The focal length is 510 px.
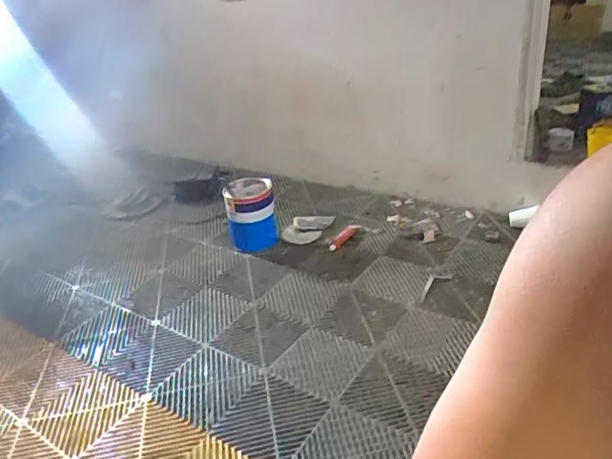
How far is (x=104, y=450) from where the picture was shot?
1078 mm

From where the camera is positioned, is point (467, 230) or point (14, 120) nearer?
point (467, 230)

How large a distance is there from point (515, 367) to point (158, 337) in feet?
4.173

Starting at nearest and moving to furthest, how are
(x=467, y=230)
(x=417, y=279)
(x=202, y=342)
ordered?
(x=202, y=342), (x=417, y=279), (x=467, y=230)

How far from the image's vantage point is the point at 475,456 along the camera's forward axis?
9.94 inches

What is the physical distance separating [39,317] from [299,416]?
939 mm

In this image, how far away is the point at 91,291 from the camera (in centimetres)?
160.6

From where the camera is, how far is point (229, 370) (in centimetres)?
123.3

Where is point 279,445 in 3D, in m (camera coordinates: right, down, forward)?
(-0.054, 0.438, 1.039)

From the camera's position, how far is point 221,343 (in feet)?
4.356

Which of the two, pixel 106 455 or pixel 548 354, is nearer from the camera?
pixel 548 354

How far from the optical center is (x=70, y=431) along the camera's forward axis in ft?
3.724

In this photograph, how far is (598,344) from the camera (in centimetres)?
21.0

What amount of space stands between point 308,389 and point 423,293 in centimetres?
45.6

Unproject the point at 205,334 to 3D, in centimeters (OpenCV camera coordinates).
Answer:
(-26.8, 28.1, 137.3)

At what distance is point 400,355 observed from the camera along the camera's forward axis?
1229 mm

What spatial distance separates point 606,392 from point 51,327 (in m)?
1.617

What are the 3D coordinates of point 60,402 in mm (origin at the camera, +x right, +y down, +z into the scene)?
(-586, 412, 1220)

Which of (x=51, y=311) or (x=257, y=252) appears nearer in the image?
(x=51, y=311)

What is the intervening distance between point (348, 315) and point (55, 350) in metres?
0.791

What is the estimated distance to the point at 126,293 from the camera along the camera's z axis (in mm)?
1584

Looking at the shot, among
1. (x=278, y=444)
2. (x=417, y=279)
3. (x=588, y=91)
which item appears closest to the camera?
(x=278, y=444)

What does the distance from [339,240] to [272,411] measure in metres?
0.703
